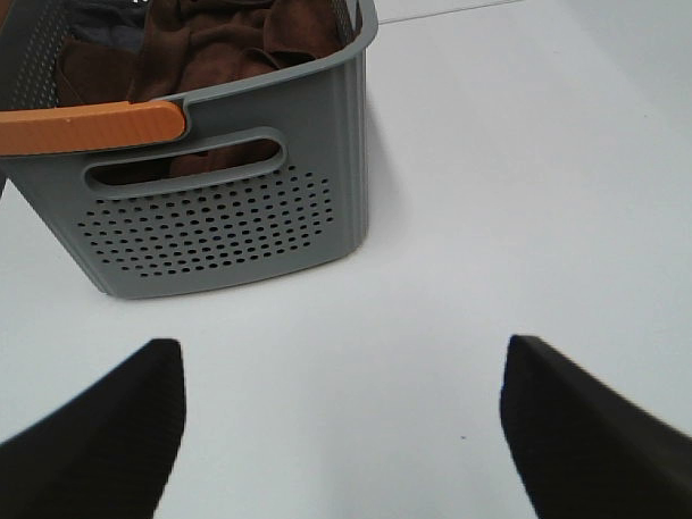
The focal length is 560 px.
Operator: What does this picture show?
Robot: It shows a grey plastic basket of dark fabric on a white surface, with two dark gripper fingers in the foreground.
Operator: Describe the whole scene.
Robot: A grey plastic basket with rows of small holes sits on a plain white surface, holding dark brown fabric and a bit of dark grey fabric. An orange handle is at the basket's rim, and two dark gripper fingers reach in from the bottom corners. The rest of the white surface in view is mostly empty.
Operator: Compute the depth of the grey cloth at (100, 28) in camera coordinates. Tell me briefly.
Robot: Around 535 mm.
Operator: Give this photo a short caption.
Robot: Laundry-style basket on a white table
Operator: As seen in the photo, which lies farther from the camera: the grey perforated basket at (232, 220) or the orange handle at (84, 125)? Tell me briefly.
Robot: That would be the grey perforated basket.
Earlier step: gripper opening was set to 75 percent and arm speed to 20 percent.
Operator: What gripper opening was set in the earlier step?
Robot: 75 percent
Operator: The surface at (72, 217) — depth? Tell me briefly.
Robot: About 365 mm.
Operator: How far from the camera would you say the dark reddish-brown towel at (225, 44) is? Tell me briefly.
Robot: The depth is 500 mm.
